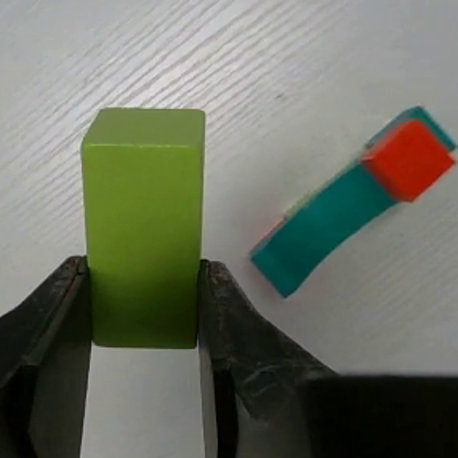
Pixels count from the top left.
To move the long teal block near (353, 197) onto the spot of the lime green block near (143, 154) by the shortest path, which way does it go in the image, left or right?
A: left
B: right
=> A
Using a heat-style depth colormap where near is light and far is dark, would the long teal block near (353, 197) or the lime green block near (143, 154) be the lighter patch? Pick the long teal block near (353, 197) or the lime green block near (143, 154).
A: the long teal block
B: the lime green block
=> B
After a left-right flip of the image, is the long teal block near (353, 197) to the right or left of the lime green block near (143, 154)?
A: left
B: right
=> A
